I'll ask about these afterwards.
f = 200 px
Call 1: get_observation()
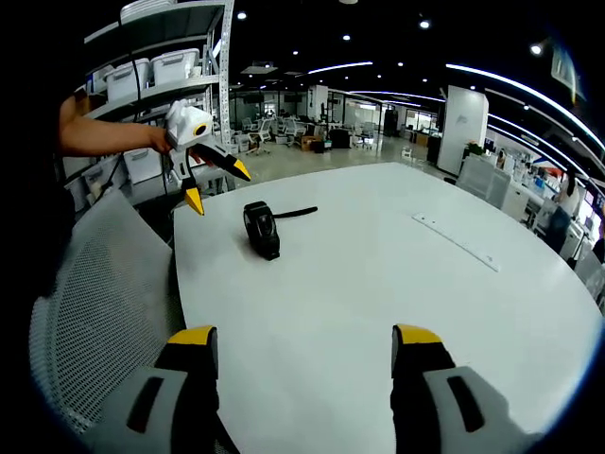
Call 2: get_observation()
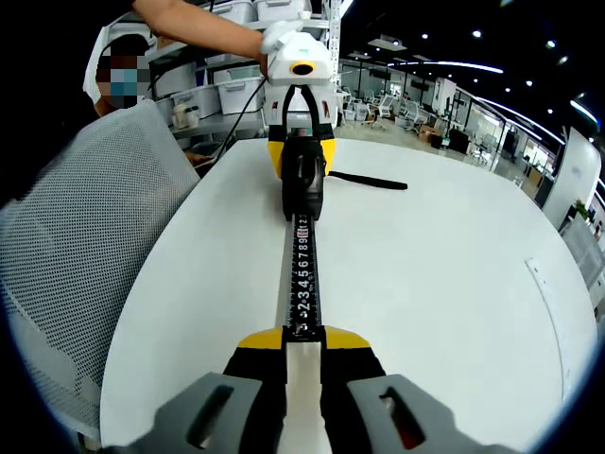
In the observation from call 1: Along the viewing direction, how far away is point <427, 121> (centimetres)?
450.0 centimeters from the camera.

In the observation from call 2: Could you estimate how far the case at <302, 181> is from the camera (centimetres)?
Estimated at 20.0 centimeters.

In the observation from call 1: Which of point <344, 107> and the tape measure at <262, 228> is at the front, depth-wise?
Going with the tape measure at <262, 228>.

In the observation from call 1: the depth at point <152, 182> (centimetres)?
Somewhere near 94.7 centimeters.

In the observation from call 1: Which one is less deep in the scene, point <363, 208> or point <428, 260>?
Point <428, 260>, I think.

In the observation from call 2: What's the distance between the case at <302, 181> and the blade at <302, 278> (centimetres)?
About 10.1 centimeters apart.

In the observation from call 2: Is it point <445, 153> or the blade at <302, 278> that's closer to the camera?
Pretty sure it's the blade at <302, 278>.

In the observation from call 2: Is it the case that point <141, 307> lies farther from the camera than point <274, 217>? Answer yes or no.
no

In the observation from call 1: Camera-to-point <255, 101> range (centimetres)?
Around 482.2 centimeters.

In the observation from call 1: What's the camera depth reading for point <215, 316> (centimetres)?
25.7 centimeters or so.

